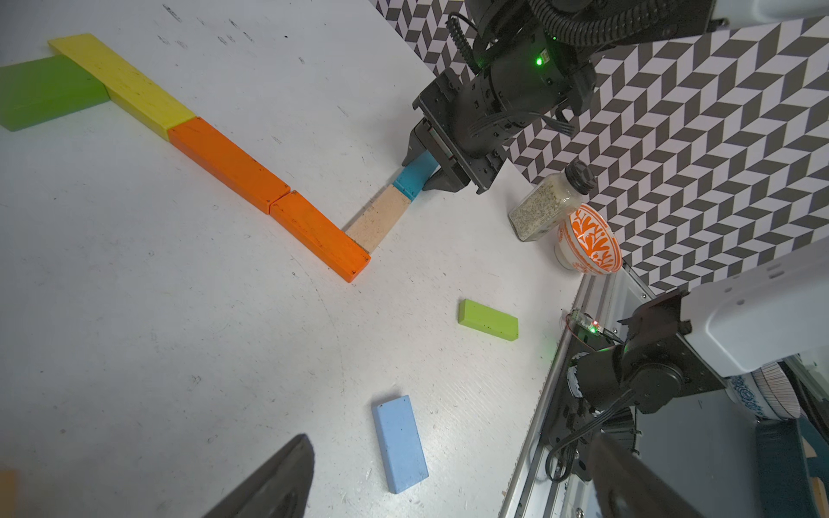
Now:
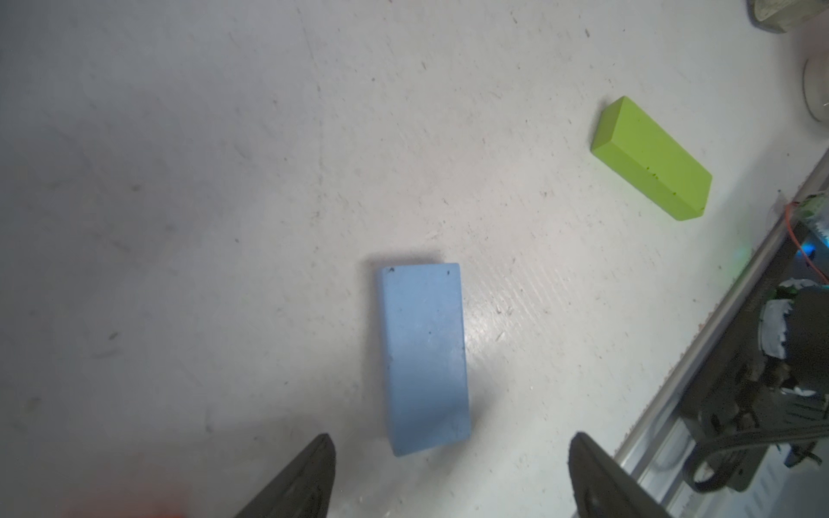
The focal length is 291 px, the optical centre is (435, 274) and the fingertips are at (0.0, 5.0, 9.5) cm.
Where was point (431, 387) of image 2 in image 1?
[406, 456]
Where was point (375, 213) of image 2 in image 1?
[367, 382]
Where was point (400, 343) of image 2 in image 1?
[390, 438]
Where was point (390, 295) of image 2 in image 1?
[382, 417]
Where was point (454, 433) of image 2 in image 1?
[421, 476]
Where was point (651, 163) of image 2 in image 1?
[486, 322]
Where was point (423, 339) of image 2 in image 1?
[399, 433]
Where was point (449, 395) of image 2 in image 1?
[415, 458]
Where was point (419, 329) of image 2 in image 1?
[397, 429]
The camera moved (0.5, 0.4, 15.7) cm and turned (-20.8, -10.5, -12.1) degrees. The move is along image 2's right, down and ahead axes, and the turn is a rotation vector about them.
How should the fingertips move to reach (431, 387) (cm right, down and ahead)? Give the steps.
Match in image 1: (406, 456)
Lens distortion: small, but non-square pixels can throw off triangulation
Depth: about 9.9 cm
Right of the camera: about -0.2 cm
Down from the camera: about 3.6 cm
From the fingertips = (right, down, depth) - fingertips = (-0.2, 3.6, 9.9) - (0.0, 5.0, 9.5) = (-0.2, -1.4, 0.4) cm
Would the fingertips close on that exact spot? maybe
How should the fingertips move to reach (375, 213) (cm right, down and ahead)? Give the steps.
Match in image 1: (367, 382)
Lens distortion: small, but non-square pixels can throw off triangulation
Depth: about 10.6 cm
Right of the camera = (x - centre x) * depth / focal length = (375 - 435) * 10.6 / 291 = -2.2 cm
Down from the camera = (y - centre y) * depth / focal length = (213 - 274) * 10.6 / 291 = -2.2 cm
From the fingertips = (right, down, depth) - fingertips = (-2.2, -2.2, 10.6) - (0.0, 5.0, 9.5) = (-2.2, -7.2, 1.1) cm
Would the fingertips close on that exact spot? no
